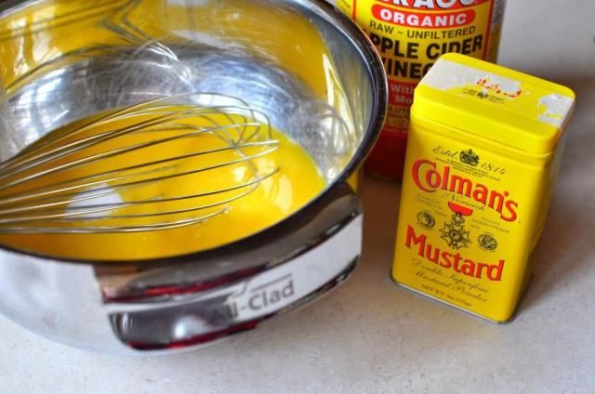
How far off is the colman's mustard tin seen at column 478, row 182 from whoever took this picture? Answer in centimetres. 55.4cm
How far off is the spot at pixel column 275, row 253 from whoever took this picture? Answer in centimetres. 49.8cm
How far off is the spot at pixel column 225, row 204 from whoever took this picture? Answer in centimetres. 62.8cm
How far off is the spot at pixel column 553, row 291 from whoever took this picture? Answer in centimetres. 61.6cm
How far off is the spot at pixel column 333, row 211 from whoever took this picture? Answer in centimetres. 51.0cm
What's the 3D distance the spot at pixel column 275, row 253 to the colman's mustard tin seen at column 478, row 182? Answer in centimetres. 10.8cm
